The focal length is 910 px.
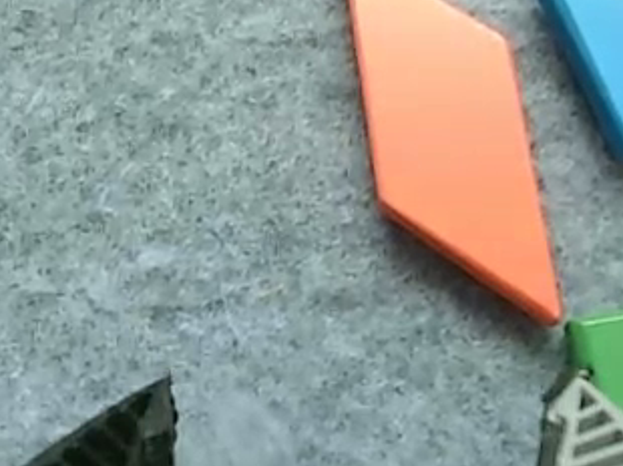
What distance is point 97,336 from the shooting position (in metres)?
0.158

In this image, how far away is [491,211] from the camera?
148 mm

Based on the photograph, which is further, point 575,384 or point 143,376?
point 143,376

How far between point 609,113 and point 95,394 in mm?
98

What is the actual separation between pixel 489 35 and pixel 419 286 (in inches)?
1.70

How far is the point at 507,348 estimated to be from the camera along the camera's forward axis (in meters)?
0.152

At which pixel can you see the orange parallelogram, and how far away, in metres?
(451, 133), 0.152 metres

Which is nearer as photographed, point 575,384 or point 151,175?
point 575,384

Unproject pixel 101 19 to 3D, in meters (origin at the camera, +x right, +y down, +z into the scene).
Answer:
(-0.040, -0.041, 0.174)

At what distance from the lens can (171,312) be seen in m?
0.158

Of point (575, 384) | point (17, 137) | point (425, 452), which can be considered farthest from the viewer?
point (17, 137)

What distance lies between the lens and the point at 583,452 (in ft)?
0.344

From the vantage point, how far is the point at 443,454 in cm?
14.9

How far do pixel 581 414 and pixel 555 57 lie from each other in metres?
0.074

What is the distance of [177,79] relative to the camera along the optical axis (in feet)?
0.556

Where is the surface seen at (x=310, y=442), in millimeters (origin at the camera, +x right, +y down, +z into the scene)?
(0, 35, 151)

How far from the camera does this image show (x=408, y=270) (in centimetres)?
15.7

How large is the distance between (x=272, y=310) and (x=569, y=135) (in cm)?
5.8
